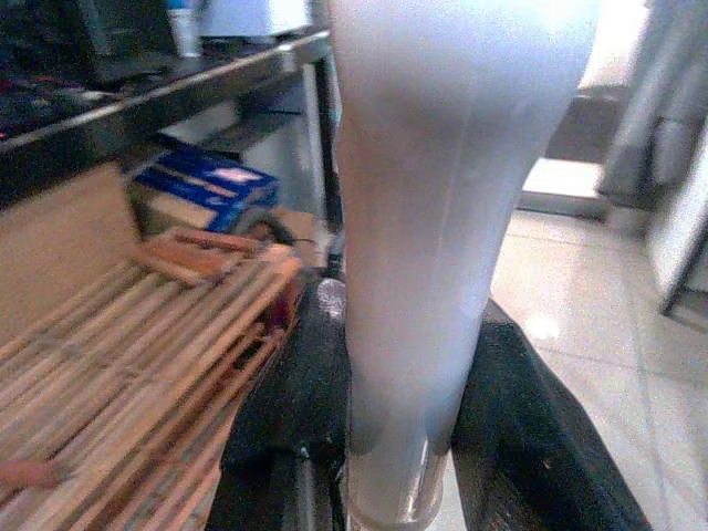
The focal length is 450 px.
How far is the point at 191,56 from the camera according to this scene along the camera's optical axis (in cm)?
93.6

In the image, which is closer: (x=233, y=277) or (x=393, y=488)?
(x=393, y=488)

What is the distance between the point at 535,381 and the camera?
6.3 cm

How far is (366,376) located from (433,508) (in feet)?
0.14

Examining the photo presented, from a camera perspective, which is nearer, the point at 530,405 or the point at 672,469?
the point at 530,405

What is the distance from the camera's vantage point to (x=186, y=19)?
929 mm

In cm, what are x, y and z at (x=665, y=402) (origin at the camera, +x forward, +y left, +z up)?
(95.1, -65.5, -29.3)

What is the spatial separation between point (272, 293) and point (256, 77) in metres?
0.56

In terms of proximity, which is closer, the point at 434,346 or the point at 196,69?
the point at 434,346

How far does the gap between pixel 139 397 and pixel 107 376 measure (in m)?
0.07

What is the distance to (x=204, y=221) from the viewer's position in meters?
0.87

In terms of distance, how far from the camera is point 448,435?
0.08 meters

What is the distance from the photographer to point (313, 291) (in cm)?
7.7

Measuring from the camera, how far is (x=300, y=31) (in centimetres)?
115.7

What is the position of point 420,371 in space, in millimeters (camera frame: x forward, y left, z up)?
(64, -9, -15)

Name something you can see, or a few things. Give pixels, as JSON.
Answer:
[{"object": "pale grey broom handle", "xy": [441, 221]}]

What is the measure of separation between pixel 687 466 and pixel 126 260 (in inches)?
42.97

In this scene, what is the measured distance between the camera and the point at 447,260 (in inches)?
2.21
